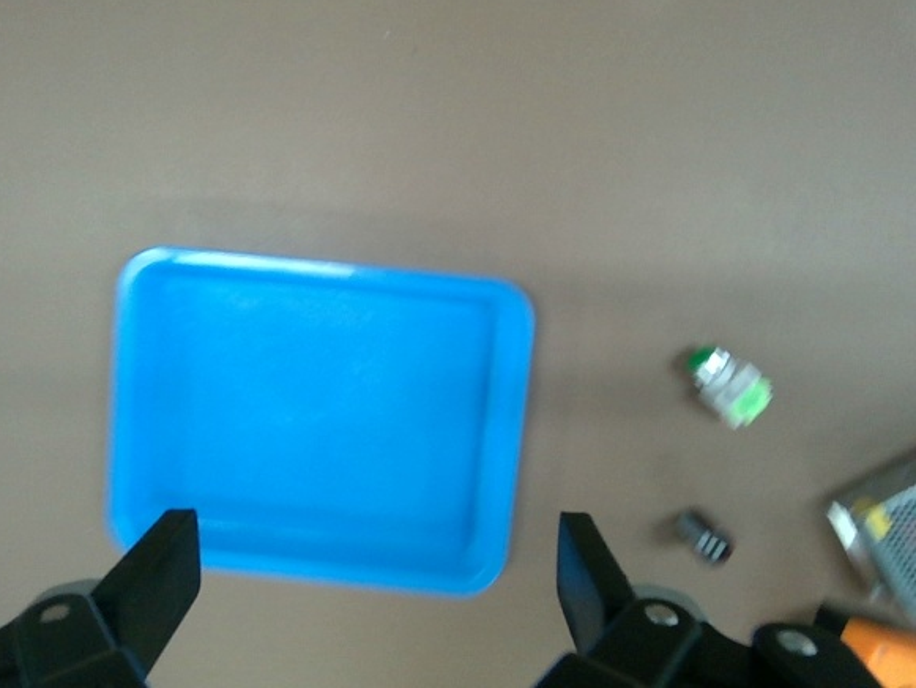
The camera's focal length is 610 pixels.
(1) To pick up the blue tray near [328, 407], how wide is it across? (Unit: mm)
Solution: 331
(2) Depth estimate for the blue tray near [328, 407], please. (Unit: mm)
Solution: 519
